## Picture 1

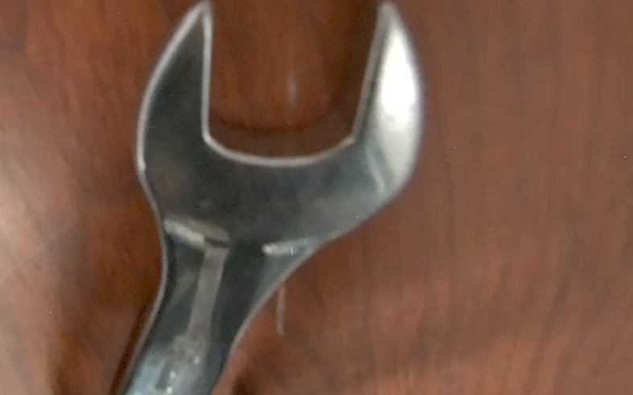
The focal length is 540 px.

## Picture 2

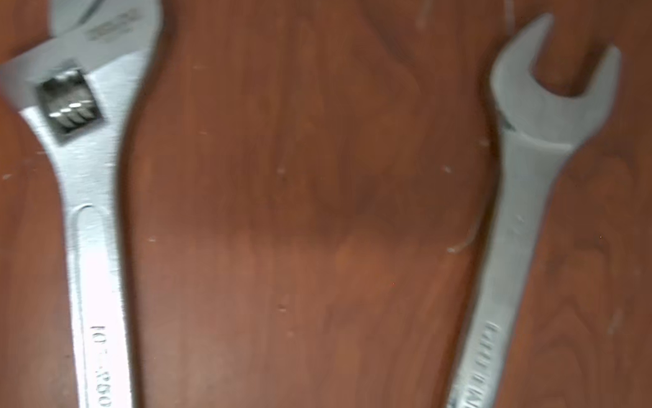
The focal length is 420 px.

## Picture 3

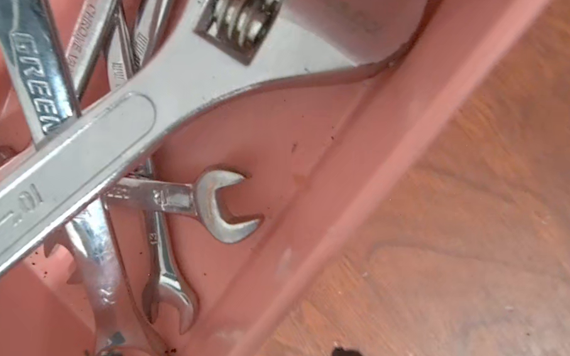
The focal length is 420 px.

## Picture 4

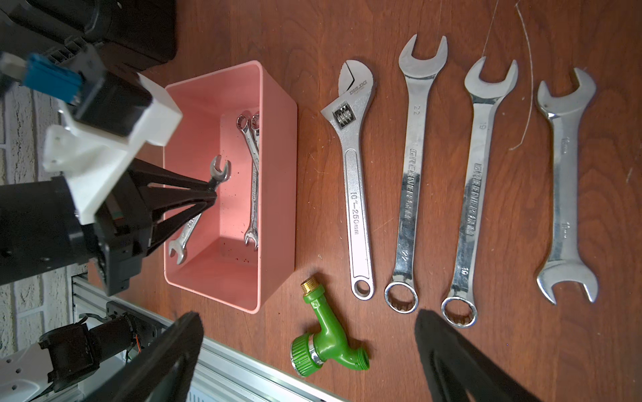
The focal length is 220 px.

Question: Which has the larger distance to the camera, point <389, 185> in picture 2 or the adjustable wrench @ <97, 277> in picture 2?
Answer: point <389, 185> in picture 2

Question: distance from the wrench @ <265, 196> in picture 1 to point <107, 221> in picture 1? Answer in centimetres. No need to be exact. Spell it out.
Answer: two centimetres

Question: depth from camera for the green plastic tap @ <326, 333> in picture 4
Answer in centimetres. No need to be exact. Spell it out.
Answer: twenty-six centimetres

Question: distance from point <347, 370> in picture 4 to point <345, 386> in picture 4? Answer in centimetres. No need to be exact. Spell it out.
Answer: two centimetres

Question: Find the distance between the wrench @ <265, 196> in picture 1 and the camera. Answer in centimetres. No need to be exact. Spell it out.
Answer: seven centimetres

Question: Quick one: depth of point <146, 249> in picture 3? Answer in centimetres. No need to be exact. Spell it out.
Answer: nineteen centimetres

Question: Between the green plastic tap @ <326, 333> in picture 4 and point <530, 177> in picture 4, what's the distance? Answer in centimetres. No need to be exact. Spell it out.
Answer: twenty-four centimetres

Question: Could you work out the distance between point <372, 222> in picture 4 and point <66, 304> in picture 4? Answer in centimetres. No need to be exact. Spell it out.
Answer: eighty-two centimetres

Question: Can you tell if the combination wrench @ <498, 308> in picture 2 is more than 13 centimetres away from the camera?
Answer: yes

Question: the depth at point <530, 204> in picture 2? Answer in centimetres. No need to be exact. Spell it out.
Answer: seventeen centimetres

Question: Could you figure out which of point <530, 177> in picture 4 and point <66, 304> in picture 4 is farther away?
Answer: point <66, 304> in picture 4

